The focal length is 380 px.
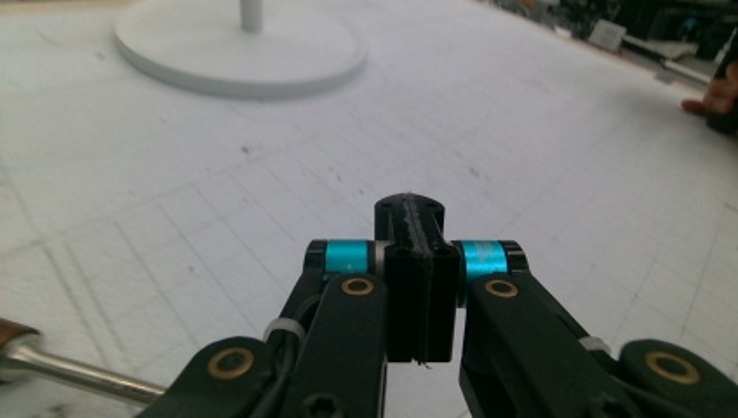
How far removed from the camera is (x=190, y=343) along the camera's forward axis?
142mm

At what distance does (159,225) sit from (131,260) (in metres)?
0.022

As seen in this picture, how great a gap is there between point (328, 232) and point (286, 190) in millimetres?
37

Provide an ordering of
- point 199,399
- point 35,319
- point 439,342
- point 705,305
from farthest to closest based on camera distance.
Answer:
point 705,305 → point 35,319 → point 439,342 → point 199,399

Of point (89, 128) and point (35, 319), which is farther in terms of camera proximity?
point (89, 128)

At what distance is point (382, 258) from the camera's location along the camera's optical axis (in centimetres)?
8.3

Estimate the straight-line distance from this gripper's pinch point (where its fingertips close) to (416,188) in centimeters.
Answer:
12.0

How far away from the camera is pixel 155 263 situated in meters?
0.163

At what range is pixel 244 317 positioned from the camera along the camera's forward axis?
0.501 feet

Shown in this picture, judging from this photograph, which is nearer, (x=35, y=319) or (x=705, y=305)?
(x=35, y=319)

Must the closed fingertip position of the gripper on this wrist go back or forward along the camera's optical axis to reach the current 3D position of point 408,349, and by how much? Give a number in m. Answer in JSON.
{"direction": "back", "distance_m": 0.031}

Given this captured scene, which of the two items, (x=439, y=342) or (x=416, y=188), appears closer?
(x=439, y=342)

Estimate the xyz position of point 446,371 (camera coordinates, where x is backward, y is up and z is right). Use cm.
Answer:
(-15.1, -6.5, 3.1)

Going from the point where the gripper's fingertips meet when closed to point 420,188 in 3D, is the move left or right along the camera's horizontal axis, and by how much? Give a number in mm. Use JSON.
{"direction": "right", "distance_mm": 22}

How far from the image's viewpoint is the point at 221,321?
0.491 feet

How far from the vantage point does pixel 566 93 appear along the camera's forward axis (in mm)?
381

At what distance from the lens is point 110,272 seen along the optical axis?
156 mm

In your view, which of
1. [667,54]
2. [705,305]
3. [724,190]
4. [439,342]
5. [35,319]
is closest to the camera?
[439,342]

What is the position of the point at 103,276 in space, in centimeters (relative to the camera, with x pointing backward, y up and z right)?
(-15.5, -2.8, -11.0)

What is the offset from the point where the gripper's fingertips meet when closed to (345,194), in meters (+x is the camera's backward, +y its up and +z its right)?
(-0.103, 0.016, -0.023)

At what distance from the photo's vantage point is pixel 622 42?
2.943m

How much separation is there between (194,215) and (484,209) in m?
0.161

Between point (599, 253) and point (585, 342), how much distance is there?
185 millimetres

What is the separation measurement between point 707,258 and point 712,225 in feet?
0.141

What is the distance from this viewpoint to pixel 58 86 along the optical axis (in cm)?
24.3

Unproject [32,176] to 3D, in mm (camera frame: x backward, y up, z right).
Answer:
(-186, 16, -168)

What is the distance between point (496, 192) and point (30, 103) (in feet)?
0.956
